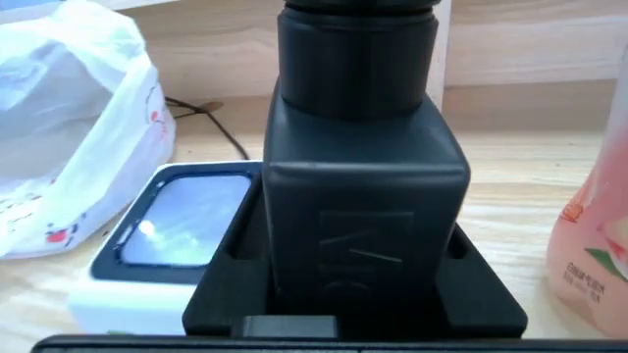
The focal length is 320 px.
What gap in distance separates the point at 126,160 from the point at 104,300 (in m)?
0.161

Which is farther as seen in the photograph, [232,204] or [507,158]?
[507,158]

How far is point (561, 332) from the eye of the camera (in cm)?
16.6

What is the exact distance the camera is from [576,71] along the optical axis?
38.4 cm

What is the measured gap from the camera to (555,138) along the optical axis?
0.301m

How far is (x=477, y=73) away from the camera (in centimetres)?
41.7

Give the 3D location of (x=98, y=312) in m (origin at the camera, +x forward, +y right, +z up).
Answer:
(0.161, -0.109, -0.068)

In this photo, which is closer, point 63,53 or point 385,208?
point 385,208

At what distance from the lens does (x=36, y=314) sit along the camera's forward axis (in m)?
0.227

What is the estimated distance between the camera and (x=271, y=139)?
6.4 centimetres

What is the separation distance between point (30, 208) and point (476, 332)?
0.434 m

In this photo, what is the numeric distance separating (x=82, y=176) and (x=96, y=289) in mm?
142

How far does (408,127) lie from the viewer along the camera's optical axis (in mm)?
67

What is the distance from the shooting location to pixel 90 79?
0.430 meters

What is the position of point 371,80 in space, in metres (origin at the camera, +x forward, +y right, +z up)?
(0.063, 0.011, 0.019)

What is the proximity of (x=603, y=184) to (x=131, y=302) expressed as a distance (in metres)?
0.213

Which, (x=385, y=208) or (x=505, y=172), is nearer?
(x=385, y=208)

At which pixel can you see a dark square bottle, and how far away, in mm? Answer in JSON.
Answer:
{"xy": [358, 186], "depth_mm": 57}
